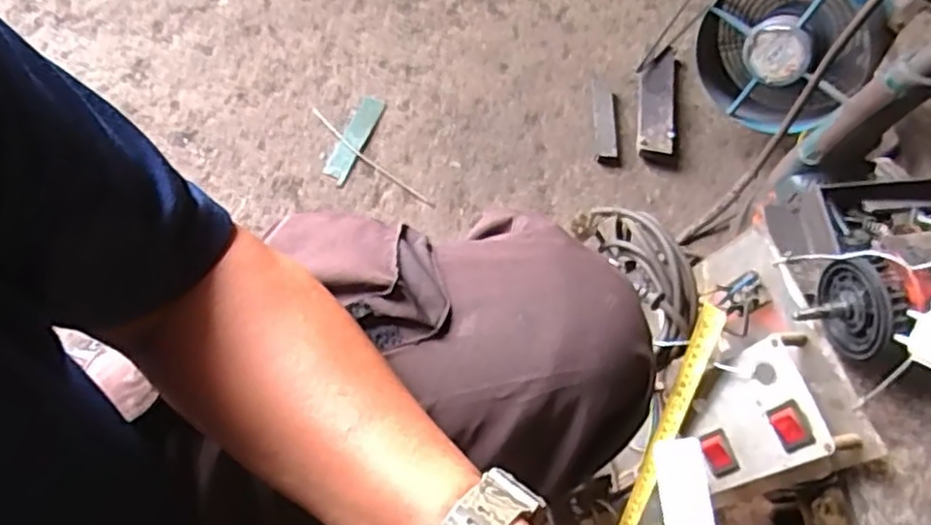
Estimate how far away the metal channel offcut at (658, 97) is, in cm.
99.6
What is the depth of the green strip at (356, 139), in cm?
95.9
